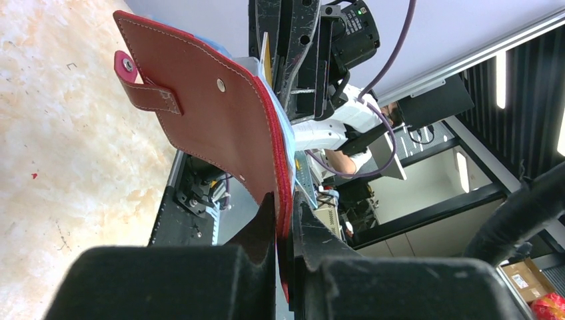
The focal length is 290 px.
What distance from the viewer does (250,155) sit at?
15.0 cm

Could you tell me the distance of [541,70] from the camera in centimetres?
273.2

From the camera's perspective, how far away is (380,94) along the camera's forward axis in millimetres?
848

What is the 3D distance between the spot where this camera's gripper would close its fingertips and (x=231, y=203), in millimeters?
493

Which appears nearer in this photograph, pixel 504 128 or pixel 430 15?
pixel 430 15

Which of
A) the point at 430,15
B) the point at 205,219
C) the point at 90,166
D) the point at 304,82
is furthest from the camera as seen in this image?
the point at 430,15

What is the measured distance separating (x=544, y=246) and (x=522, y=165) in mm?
1028

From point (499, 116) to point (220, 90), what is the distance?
14.845 ft

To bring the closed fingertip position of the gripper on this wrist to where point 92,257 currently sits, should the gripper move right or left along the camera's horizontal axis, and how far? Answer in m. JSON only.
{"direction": "left", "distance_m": 0.023}

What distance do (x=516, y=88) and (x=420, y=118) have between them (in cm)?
313.4

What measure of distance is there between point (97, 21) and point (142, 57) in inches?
16.55

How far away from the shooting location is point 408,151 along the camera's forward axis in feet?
16.323

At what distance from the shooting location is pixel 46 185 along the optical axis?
0.286 metres

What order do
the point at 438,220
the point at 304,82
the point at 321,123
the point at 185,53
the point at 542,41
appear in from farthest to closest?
1. the point at 438,220
2. the point at 542,41
3. the point at 321,123
4. the point at 304,82
5. the point at 185,53

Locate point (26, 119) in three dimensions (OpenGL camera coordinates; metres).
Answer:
(-0.270, 0.043, -0.295)

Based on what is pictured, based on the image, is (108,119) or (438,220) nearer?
(108,119)

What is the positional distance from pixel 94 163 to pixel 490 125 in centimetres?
477.3

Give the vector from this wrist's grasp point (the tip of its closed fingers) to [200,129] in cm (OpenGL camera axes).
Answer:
(-5.1, 3.8, -2.1)

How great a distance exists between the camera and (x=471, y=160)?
4367 millimetres

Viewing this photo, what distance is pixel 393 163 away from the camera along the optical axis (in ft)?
3.466

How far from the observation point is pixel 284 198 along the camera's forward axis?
10.5 cm

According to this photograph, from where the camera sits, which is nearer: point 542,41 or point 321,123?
point 321,123

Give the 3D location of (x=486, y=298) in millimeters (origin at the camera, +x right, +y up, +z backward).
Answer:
(22, -15, -31)

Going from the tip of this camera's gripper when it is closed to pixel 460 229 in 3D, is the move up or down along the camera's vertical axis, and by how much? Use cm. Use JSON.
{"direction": "down", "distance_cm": 95.3}

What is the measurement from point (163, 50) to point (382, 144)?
1.033m

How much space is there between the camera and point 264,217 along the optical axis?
10.7cm

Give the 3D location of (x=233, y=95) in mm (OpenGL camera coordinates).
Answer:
(-25, 29, -132)
